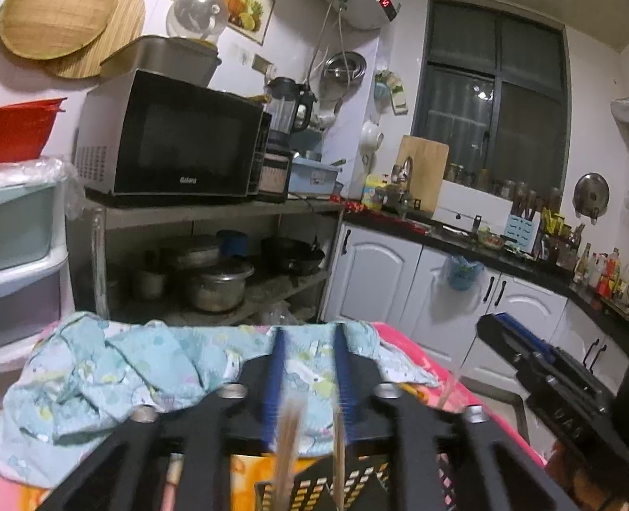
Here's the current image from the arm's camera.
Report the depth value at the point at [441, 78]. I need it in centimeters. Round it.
About 173 cm.
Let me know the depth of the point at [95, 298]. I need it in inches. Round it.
About 18 in.
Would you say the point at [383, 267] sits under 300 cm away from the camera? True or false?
True.
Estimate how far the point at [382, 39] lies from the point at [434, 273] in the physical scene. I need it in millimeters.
About 1529 mm.
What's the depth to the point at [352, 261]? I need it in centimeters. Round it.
About 150 cm.
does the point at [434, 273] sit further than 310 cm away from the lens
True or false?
False.
